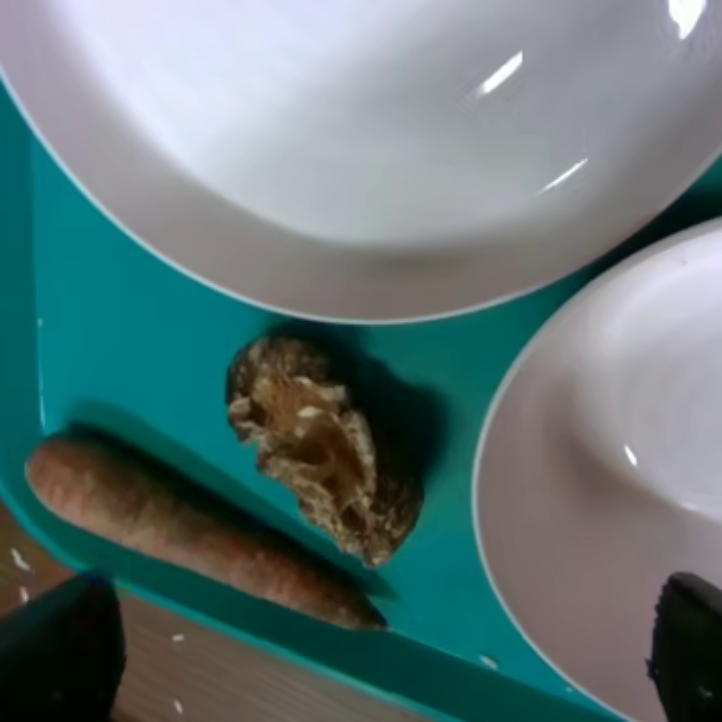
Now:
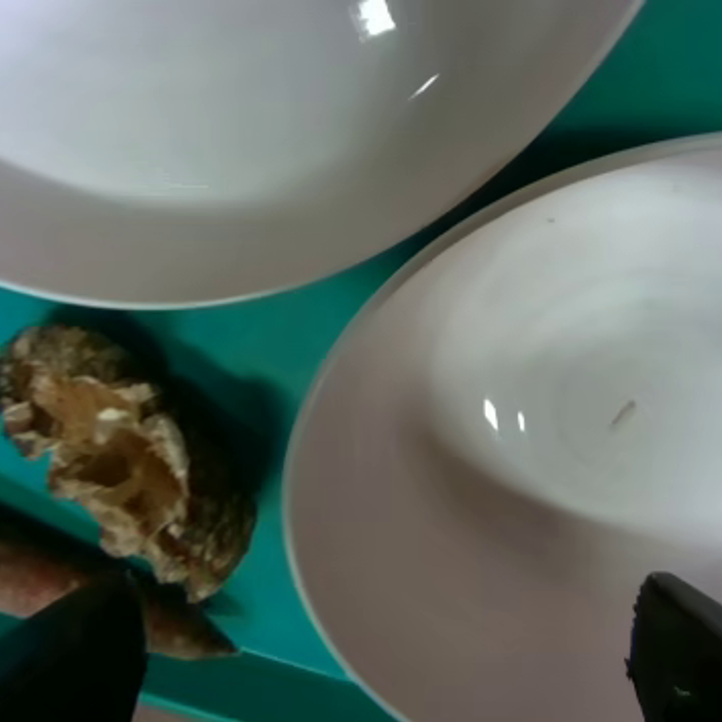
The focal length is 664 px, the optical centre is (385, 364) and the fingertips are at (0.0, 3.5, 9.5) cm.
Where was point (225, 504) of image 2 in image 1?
[403, 484]
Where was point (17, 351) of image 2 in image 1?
[250, 356]
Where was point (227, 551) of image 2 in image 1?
[402, 523]
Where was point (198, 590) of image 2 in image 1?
[375, 557]
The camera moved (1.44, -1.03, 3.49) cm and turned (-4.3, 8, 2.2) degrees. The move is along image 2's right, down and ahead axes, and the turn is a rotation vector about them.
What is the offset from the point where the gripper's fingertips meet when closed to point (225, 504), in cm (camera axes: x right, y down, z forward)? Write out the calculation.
In image 1: (403, 484)
Lens distortion: small
Corrected for the turn = (403, 484) rotated by (4.3, -8, -2.2) degrees = (314, 435)
Parallax in x = 314 − 225 = 89 px
Pixels from centre = 314 − 385 = -71 px
Depth = (focal length × move right − pixels from centre × move ahead) / parallax = (664 × 1.44 − (-71) × 3.49) / 89 = (956.16 − (-247.79)) / 89 = 1203.95 / 89 = 13.5 cm
Right of the camera = (x − centre x) × depth / focal length = (225 − 385) × 13.5 / 664 = -3.3 cm
Down from the camera = (y − centre y) × depth / focal length = (504 − 364) × 13.5 / 664 = 2.8 cm
Offset = (right, down, depth) − fingertips = (-3.3, 2.8, 13.5) − (0.0, 3.5, 9.5) = (-3.3, -0.7, 4.0) cm
Would closing now pinch that exact spot? no
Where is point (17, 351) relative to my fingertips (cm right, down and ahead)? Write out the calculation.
In image 1: (250, 356)
Lens distortion: small
Corrected for the turn = (250, 356) rotated by (4.3, -8, -2.2) degrees = (148, 312)
Parallax in x = 148 − 17 = 131 px
Pixels from centre = 148 − 385 = -237 px
Depth = (focal length × move right − pixels from centre × move ahead) / parallax = (664 × 1.44 − (-237) × 3.49) / 131 = (956.16 − (-827.13)) / 131 = 1783.29 / 131 = 13.6 cm
Right of the camera = (x − centre x) × depth / focal length = (17 − 385) × 13.6 / 664 = -7.5 cm
Down from the camera = (y − centre y) × depth / focal length = (351 − 364) × 13.6 / 664 = -0.3 cm
Offset = (right, down, depth) − fingertips = (-7.5, -0.3, 13.6) − (0.0, 3.5, 9.5) = (-7.5, -3.8, 4.1) cm
Would closing now pinch that exact spot? no
